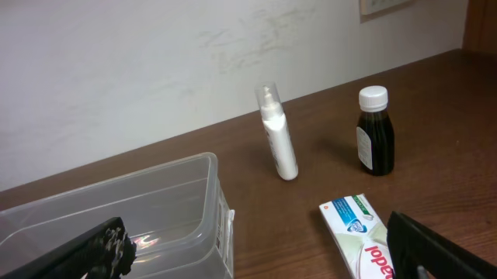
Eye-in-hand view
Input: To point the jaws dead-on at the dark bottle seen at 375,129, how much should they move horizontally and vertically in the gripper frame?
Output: right: 15.3 cm, down: 4.3 cm
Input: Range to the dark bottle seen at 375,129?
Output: 29.9 cm
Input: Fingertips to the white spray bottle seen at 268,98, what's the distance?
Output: 25.2 cm
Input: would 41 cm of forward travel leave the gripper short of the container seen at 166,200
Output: no
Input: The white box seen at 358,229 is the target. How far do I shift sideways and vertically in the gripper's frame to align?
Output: right: 10.6 cm, down: 10.7 cm
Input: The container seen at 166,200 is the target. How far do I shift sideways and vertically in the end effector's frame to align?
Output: left: 10.8 cm, down: 14.4 cm
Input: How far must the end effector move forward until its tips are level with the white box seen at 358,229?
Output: 11.0 cm
